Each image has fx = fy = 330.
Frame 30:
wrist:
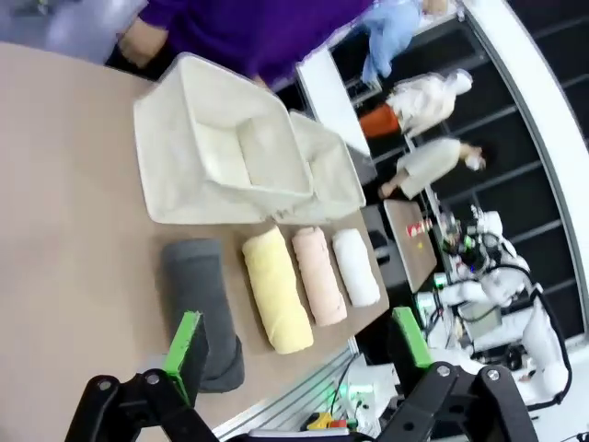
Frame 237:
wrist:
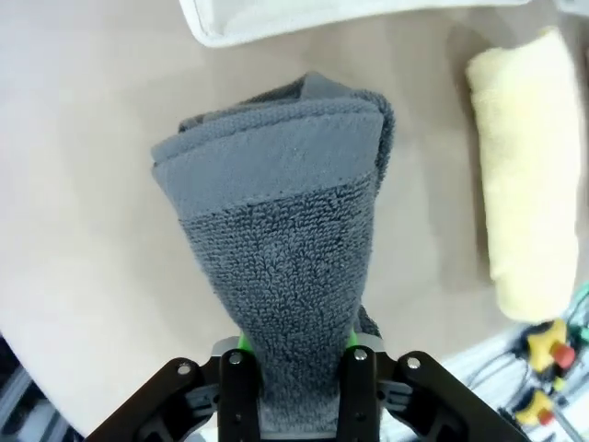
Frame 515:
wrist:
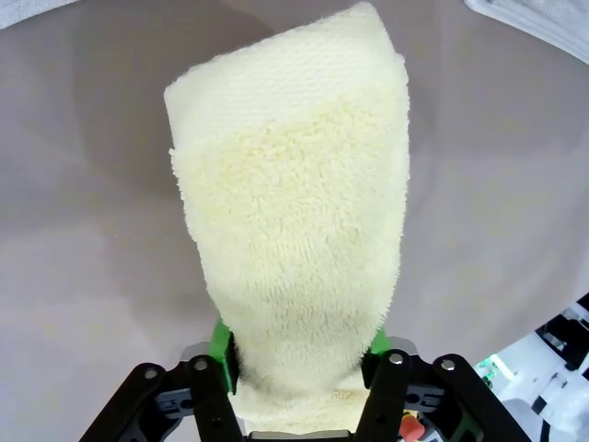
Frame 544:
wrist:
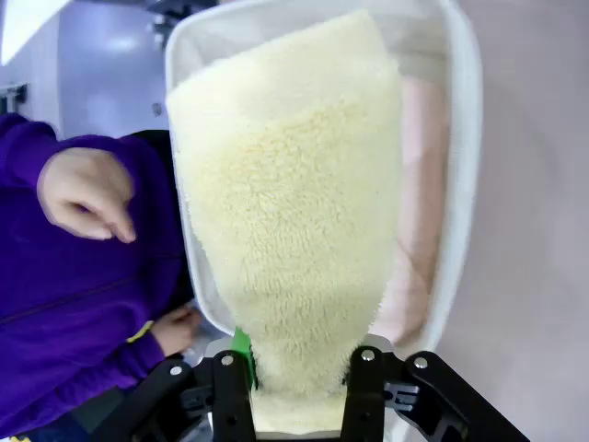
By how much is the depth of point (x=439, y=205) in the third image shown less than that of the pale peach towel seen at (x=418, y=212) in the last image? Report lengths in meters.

0.05

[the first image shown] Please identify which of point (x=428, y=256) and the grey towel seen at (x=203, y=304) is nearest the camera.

grey towel seen at (x=203, y=304)

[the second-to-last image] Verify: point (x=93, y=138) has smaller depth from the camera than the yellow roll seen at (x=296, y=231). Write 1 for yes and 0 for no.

0

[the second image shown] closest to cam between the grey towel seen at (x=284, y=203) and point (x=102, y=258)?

grey towel seen at (x=284, y=203)

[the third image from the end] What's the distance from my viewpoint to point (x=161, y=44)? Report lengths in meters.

0.19

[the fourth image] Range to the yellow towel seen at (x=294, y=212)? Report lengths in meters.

0.09

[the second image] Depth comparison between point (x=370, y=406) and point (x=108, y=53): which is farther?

point (x=108, y=53)

